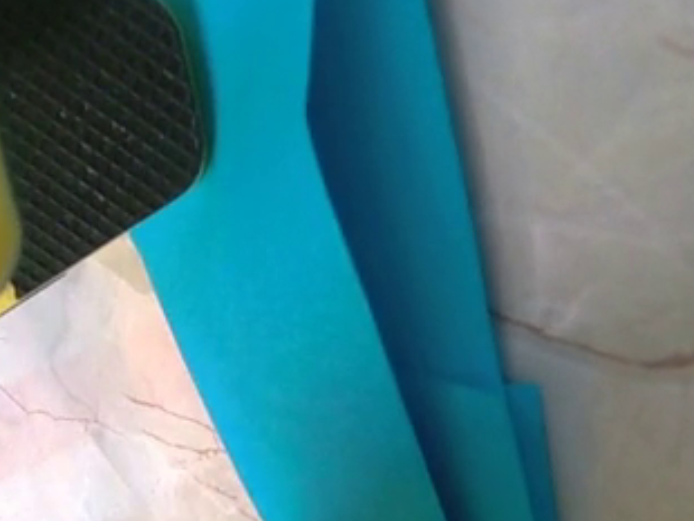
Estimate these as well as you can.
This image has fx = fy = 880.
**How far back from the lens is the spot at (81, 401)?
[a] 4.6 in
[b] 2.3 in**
a

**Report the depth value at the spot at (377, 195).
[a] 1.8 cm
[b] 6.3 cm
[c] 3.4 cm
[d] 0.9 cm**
b

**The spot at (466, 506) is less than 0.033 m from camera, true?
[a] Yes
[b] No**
b

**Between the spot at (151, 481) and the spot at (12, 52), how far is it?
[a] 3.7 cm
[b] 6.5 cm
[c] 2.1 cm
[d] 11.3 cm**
b

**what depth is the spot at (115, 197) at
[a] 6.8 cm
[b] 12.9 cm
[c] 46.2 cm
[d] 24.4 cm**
a

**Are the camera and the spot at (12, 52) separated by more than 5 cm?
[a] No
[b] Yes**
b

